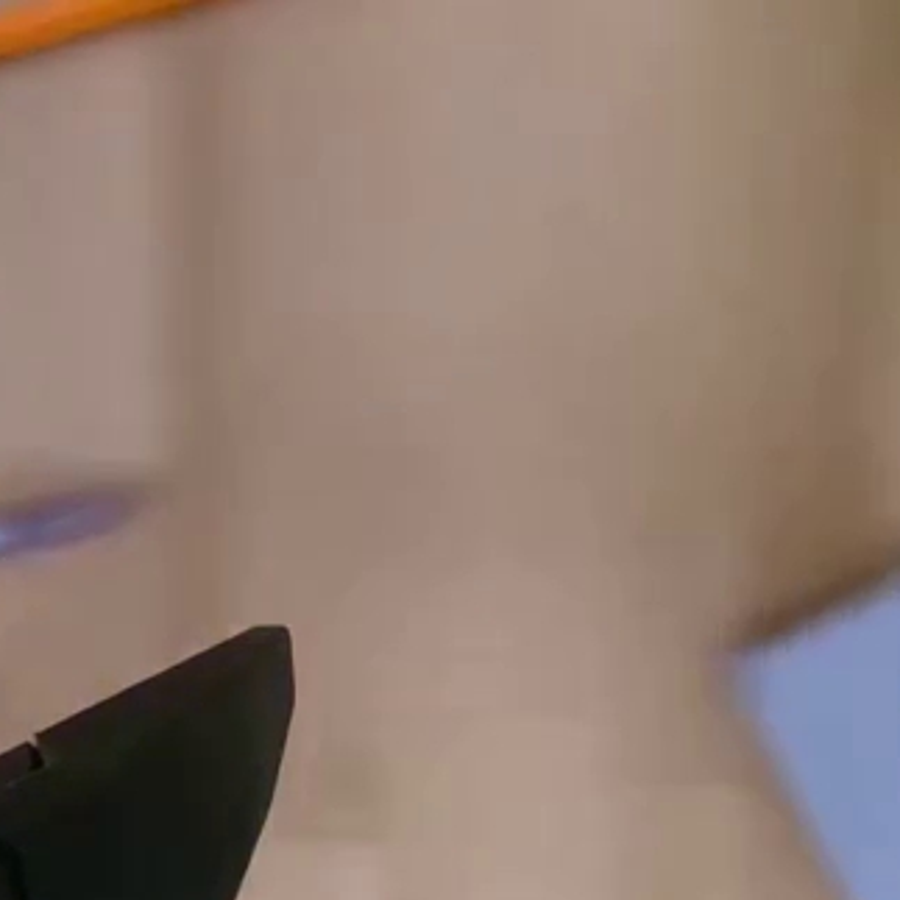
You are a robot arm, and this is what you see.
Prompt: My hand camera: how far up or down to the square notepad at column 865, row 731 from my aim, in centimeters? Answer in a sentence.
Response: Shift 4.6 cm down to line up.

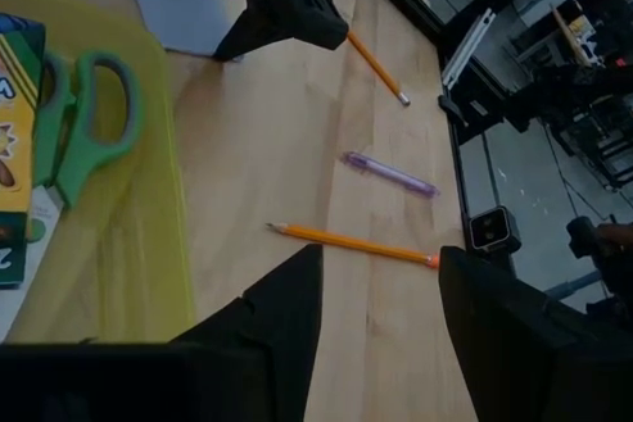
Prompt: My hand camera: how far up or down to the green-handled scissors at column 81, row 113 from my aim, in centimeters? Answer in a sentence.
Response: Shift 2.1 cm up to line up.

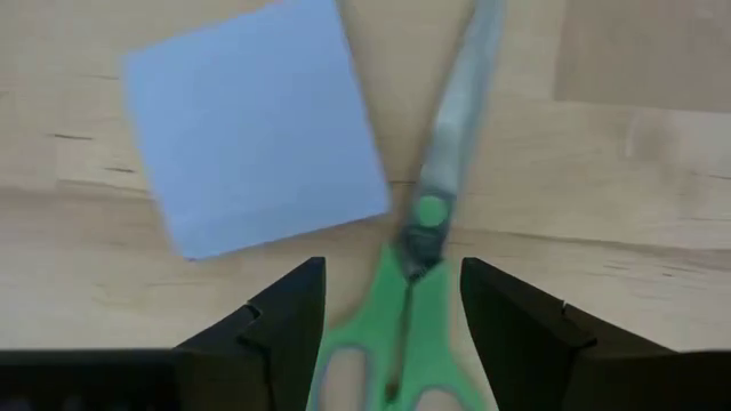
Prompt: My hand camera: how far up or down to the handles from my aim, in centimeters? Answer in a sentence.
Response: Shift 3.6 cm down to line up.

